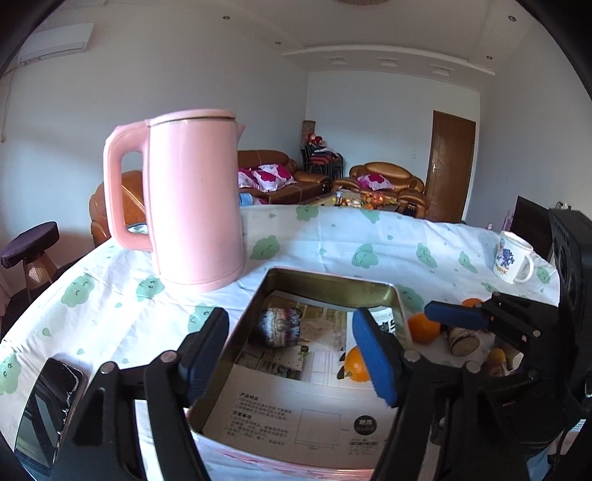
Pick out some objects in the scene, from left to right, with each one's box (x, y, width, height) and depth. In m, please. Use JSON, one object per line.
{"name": "brown leather sofa", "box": [89, 150, 241, 96], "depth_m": 3.136}
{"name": "pink electric kettle", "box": [104, 110, 141, 182], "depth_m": 0.234}
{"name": "cardboard sheet", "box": [204, 365, 192, 104], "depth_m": 0.144}
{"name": "pink floral pillow", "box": [238, 168, 23, 22], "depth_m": 2.340}
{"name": "pink floral pillow", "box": [252, 164, 44, 28], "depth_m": 2.703}
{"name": "brown leather sofa", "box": [332, 162, 97, 57], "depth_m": 3.275}
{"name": "orange fruit", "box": [344, 346, 26, 36], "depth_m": 0.165}
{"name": "pink floral pillow", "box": [357, 173, 37, 18], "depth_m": 3.227}
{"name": "brown wooden door", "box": [425, 111, 51, 112], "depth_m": 3.210}

